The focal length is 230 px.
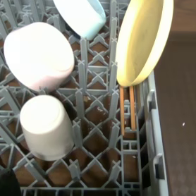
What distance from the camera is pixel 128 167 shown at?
36.9 centimetres

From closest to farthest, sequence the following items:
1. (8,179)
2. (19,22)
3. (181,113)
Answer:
(8,179) < (181,113) < (19,22)

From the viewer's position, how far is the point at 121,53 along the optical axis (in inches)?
17.11

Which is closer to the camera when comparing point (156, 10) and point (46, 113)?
point (46, 113)

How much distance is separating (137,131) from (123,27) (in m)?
0.204

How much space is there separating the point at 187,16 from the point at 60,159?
46.1cm

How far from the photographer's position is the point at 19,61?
0.348 metres

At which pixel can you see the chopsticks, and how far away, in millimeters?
[131,107], 408 millimeters

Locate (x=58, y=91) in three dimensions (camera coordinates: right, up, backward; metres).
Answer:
(-0.073, 0.012, -0.432)

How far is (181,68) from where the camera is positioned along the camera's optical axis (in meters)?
0.476

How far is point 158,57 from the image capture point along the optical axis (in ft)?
1.022

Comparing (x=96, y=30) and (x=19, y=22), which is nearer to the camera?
(x=96, y=30)

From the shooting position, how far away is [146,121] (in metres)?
0.347

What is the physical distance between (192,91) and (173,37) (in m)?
0.145

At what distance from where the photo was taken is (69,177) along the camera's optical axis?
360mm

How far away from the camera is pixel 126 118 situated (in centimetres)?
41.1

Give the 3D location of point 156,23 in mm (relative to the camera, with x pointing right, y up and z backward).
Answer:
(91, 116, -354)

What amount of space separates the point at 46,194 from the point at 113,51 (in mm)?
260
